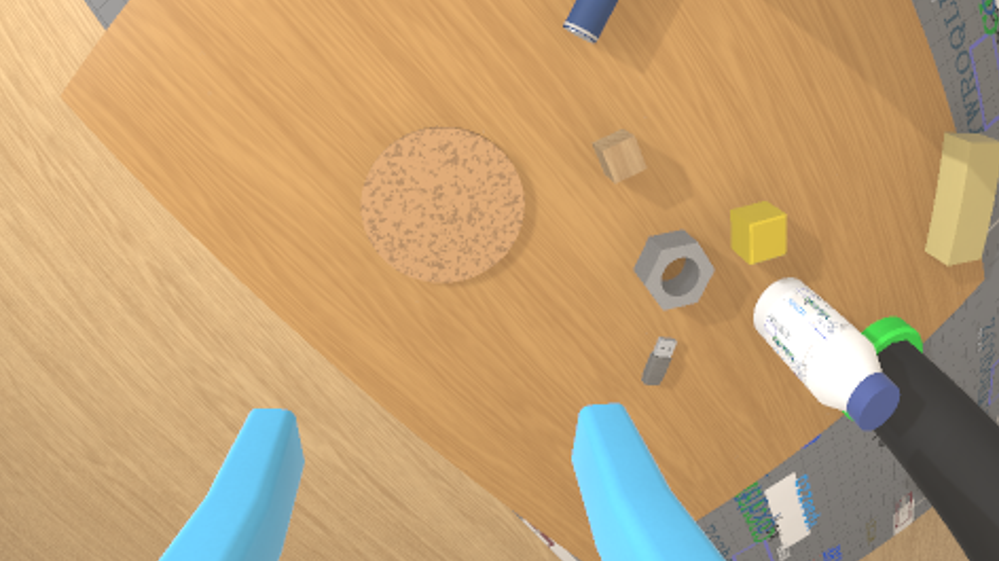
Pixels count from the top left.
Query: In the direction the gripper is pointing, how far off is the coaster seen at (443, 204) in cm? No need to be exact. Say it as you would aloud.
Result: twenty centimetres
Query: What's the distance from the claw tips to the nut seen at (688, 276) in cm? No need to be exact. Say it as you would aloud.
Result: twenty-five centimetres
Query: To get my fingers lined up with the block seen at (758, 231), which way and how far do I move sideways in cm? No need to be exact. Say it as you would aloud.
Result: right: eighteen centimetres
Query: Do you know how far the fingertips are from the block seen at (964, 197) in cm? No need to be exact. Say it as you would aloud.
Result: forty-one centimetres
